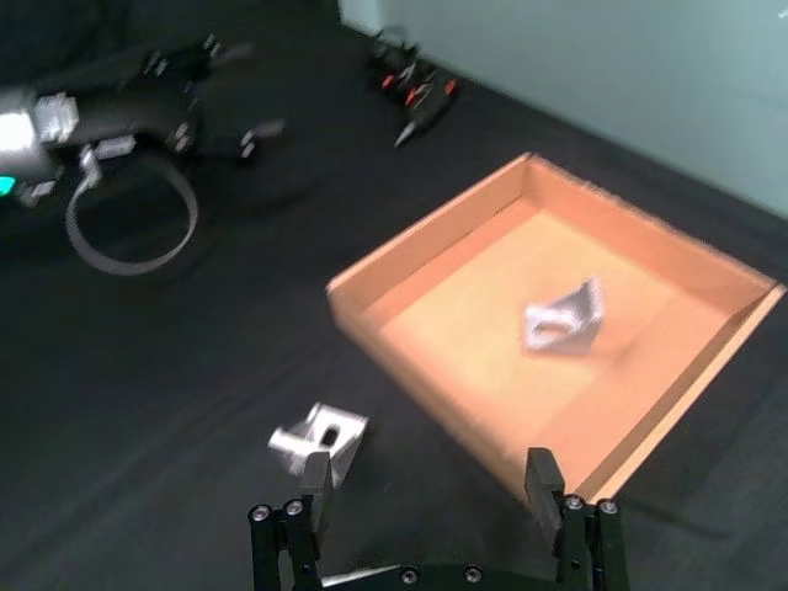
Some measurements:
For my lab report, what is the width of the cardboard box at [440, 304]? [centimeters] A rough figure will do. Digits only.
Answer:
20
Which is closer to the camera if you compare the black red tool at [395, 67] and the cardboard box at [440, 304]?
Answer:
cardboard box
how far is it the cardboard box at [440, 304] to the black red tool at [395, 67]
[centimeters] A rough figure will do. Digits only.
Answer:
30
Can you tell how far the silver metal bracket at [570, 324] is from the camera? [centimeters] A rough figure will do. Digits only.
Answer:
32
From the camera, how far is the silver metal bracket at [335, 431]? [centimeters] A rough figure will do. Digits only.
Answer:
29
